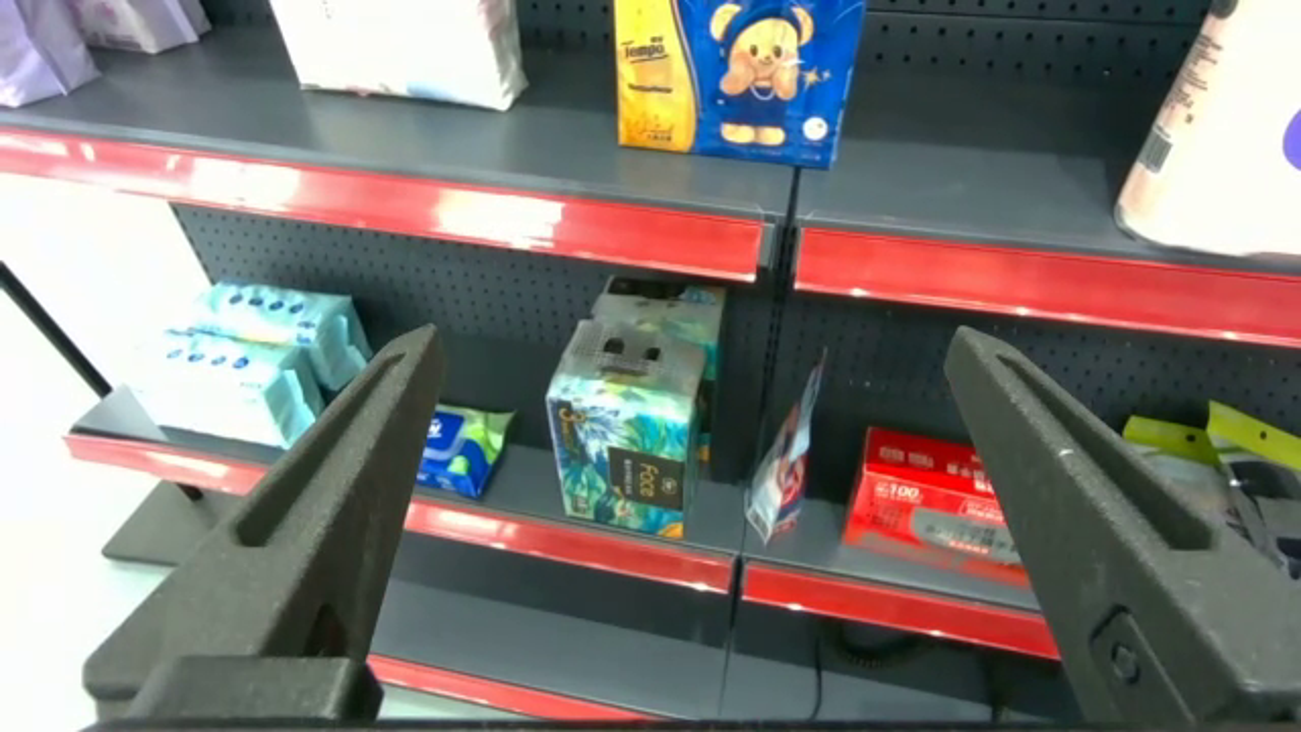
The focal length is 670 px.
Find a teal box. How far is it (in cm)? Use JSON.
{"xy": [625, 383], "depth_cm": 61.5}
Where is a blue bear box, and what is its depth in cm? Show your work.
Position in the image: (734, 64)
Opposite edges: (618, 84), (848, 84)
Apparent size = 848 - 618 = 230 px
True size ≈ 15.8 cm
Distance from the camera = focal length × true size / apparent size = 670 × 15.8 / 230 = 46.0 cm
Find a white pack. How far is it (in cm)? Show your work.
Position in the image: (421, 49)
Opposite edges: (289, 54), (521, 54)
Apparent size = 521 - 289 = 232 px
True size ≈ 20.3 cm
Distance from the camera = focal length × true size / apparent size = 670 × 20.3 / 232 = 58.6 cm
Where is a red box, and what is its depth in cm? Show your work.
Position in the image: (923, 501)
Opposite edges: (934, 552), (959, 445)
Apparent size = √((959 - 934)² + (552 - 445)²) = 110 px
True size ≈ 11.2 cm
Distance from the camera = focal length × true size / apparent size = 670 × 11.2 / 110 = 68.2 cm
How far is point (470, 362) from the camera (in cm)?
91.3
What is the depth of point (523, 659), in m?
0.974
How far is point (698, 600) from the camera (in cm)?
103.1
